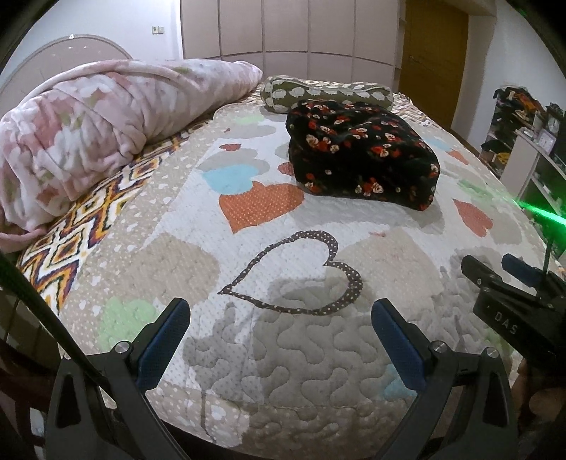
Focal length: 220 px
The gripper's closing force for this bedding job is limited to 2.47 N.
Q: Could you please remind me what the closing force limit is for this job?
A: 2.47 N
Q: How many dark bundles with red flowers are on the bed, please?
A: Just one.
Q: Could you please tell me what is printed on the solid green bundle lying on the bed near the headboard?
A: The bundle is black with red flowers, not solid green.
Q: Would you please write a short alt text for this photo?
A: A robot gripper reaches over a bed with a heart-patterned cover, a dark floral bundle and a pink bundled blanket.
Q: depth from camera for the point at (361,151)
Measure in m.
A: About 0.241 m
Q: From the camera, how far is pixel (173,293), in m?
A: About 0.181 m
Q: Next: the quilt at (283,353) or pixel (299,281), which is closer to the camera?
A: The quilt at (283,353)
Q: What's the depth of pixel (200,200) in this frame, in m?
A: About 0.284 m
